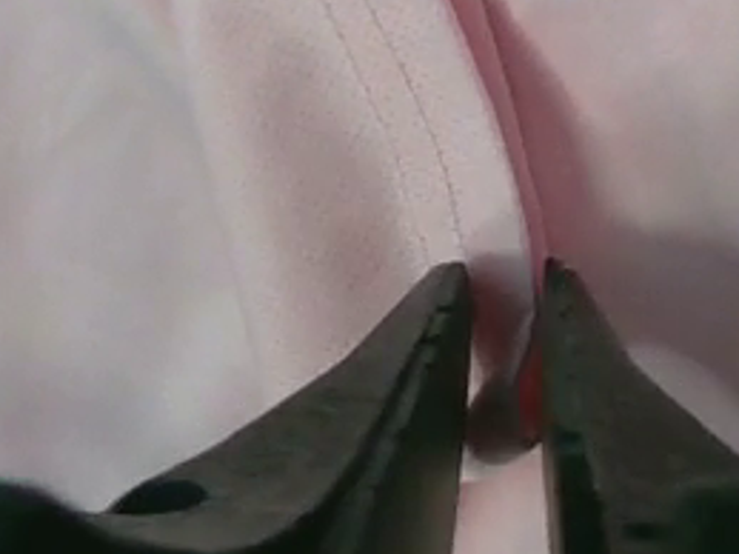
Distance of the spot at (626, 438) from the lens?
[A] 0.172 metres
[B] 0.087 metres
B
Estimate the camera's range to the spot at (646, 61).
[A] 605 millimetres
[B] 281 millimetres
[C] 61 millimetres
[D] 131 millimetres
D
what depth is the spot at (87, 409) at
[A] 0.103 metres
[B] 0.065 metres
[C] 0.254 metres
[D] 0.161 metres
C
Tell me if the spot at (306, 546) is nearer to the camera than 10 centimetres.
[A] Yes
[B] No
A
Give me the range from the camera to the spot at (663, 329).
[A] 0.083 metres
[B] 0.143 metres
B
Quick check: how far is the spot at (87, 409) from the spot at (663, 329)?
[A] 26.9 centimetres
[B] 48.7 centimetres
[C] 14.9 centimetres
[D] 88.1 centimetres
C
